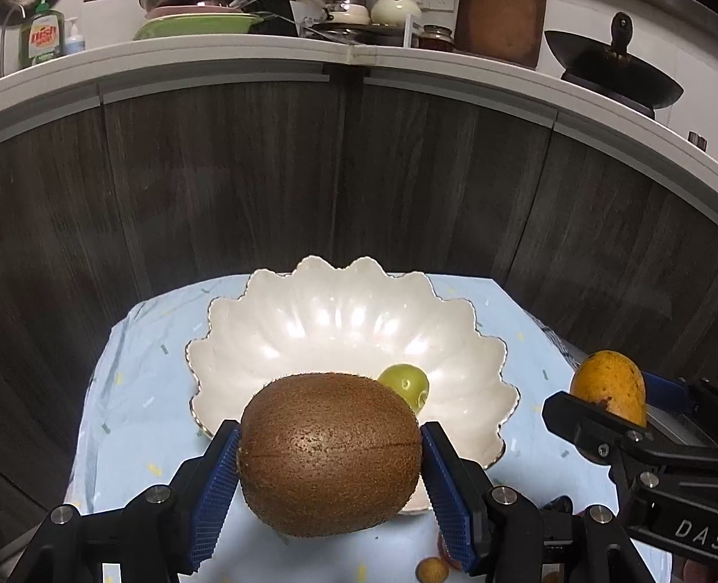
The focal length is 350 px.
How much distance separates the camera from the point at (468, 293)? No need to be exact.
~49 cm

Using depth, how far is the point at (630, 327) from the point at (501, 478)? No need to be exact.
~36 cm

Need depth of the point at (501, 478) from the camera. No need to be exact.
~26 cm

How far away does the point at (553, 353) sit from the point where this was shot? No need to be exact.
~40 cm

